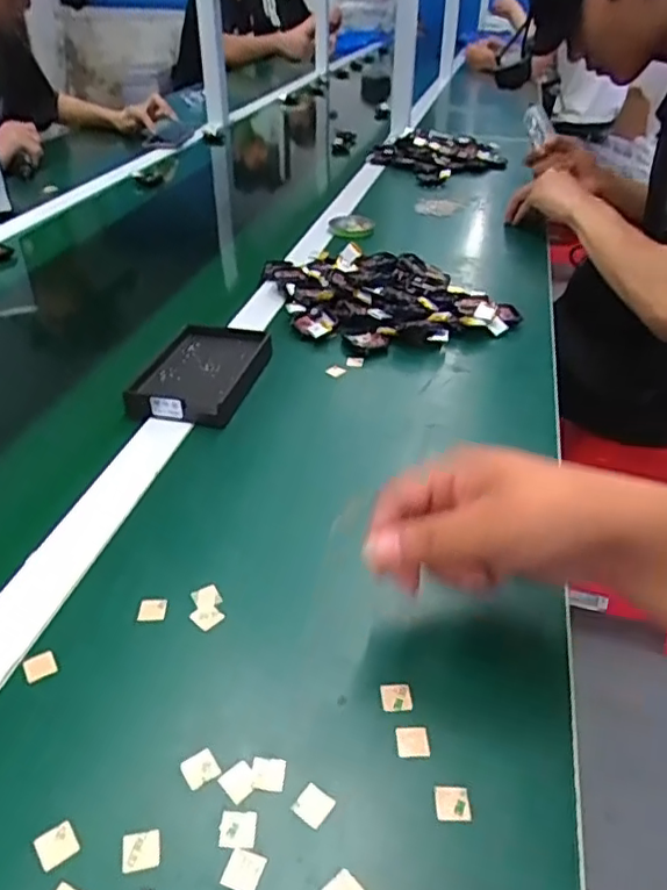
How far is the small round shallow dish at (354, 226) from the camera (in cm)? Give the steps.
Endpoints: (328, 225), (374, 225)
True size ≈ 6.7 cm
Apparent size = 374 - 328 = 46 px
Focal length ≈ 670 px
Depth = focal length · true size / apparent size = 670 · 6.7 / 46 = 97.6 cm
